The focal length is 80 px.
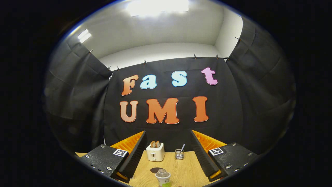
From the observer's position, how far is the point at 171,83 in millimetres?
1023

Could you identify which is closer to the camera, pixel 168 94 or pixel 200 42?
pixel 168 94

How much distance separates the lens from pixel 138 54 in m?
2.048

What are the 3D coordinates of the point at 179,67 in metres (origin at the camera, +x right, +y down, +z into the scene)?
(0.156, -0.467, 1.128)

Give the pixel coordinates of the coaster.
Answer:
(156, 170)

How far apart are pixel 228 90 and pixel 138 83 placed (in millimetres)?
1186

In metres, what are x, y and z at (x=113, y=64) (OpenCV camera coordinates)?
(-1.677, -1.122, 2.051)

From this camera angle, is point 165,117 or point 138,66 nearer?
point 165,117

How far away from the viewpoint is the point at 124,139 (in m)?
0.846

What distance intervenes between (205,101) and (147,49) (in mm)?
2379

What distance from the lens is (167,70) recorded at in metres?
1.137

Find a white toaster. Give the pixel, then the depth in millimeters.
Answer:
[155, 152], 512 millimeters

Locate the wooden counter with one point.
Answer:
(189, 169)

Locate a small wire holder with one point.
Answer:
[180,154]

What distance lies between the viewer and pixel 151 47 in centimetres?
213.5

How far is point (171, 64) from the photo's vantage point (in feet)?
3.908

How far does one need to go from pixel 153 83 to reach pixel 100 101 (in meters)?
0.937

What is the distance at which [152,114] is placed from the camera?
2.923 feet

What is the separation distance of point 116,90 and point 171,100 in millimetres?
910

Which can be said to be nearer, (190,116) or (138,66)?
(190,116)

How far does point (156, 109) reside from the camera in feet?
2.974
